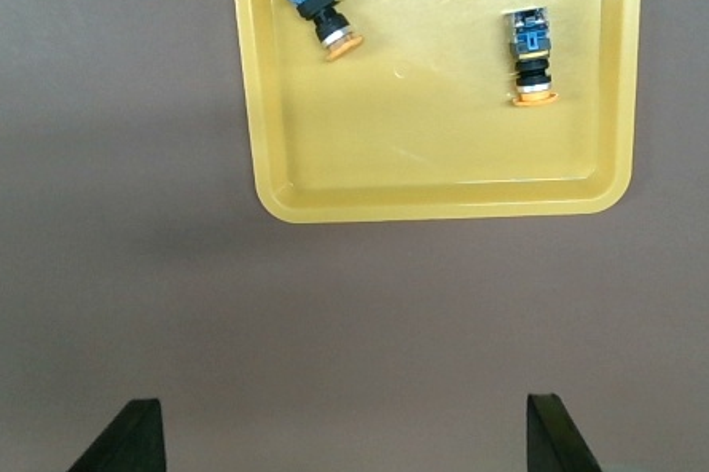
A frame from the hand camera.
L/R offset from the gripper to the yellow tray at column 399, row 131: 2.7 centimeters right
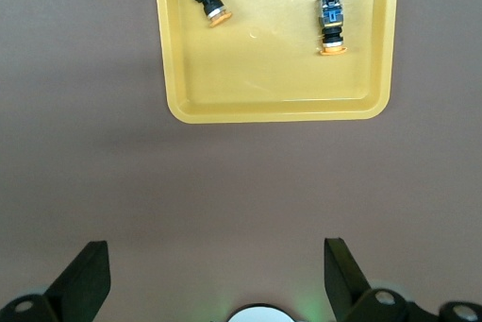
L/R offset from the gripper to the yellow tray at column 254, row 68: 3.5 centimeters right
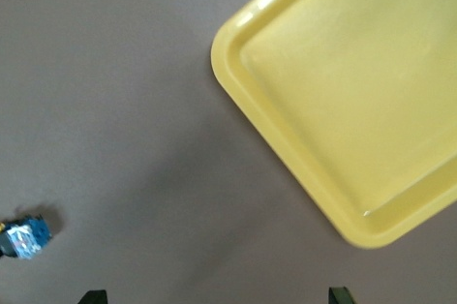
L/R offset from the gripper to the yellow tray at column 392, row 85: 15.4 centimeters right
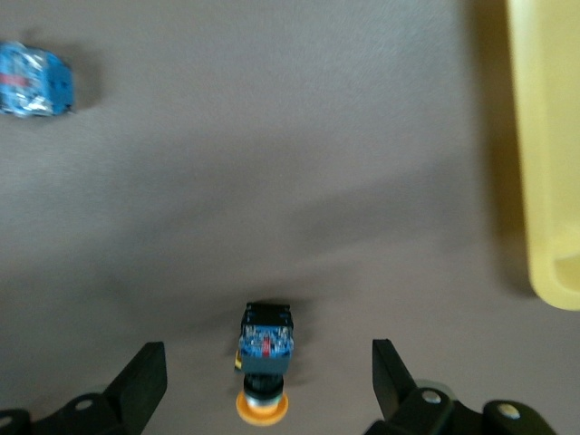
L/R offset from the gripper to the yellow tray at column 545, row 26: 16.0 centimeters right
